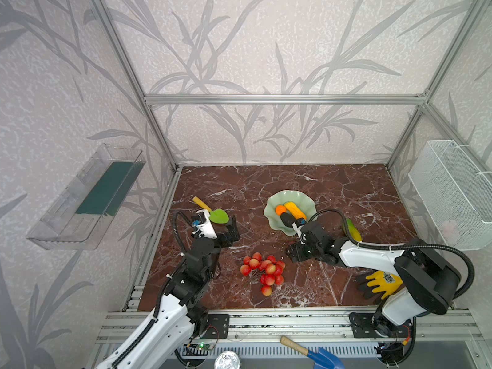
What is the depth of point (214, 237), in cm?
67.8
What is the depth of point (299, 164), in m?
1.263
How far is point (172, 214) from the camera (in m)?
1.044
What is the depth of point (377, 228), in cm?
100.0
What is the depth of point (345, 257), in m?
0.626
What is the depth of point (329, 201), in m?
1.092
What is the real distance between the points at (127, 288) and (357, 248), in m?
0.870
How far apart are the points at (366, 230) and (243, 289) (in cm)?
57.4
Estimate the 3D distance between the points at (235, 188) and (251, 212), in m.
0.170
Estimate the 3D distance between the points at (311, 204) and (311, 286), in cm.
34.3
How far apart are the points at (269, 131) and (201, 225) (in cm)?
63.9
